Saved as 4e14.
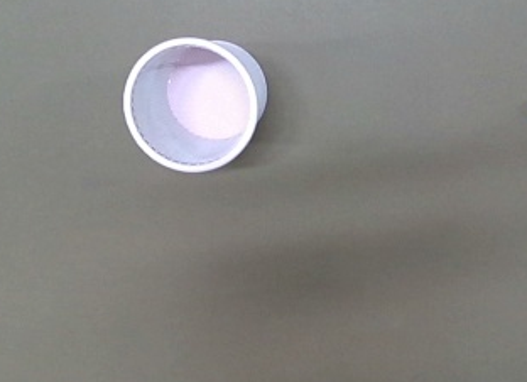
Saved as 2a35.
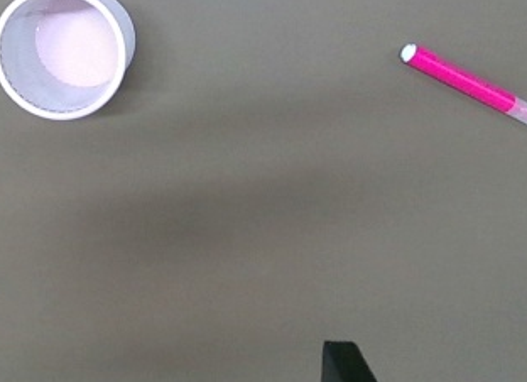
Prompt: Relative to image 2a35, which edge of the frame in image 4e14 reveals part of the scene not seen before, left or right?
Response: Left

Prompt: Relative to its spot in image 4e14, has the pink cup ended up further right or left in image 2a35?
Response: Left

